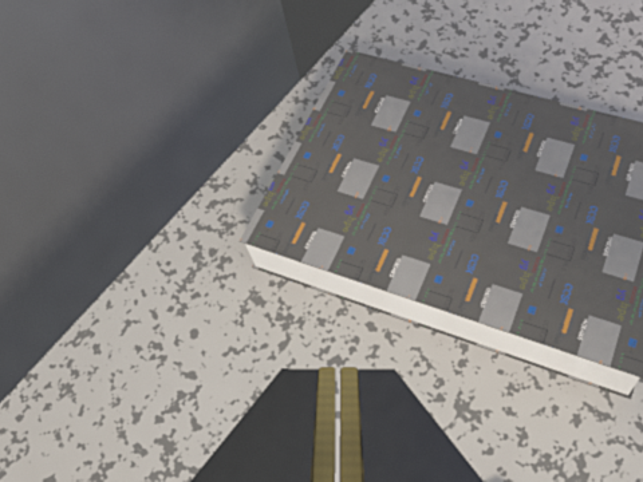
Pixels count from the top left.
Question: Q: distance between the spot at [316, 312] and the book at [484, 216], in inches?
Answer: About 4.4 inches.

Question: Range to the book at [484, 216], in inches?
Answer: Around 16.4 inches.

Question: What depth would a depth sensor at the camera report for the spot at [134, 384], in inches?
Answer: The camera is 17.0 inches from the spot at [134, 384].

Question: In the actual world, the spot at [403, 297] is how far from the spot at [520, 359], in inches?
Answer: Roughly 2.9 inches in a straight line.

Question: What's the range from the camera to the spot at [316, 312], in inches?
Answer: About 17.3 inches.

